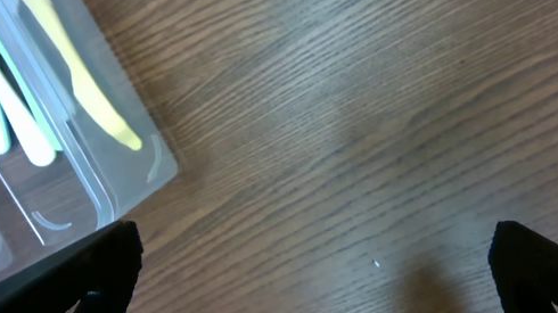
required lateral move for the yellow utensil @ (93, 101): Left
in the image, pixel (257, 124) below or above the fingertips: Above
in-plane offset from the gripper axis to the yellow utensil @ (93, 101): Left: 6.8 inches, down: 1.8 inches
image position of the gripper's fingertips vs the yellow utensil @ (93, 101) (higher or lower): Lower
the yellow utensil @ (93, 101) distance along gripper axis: 7.6 inches
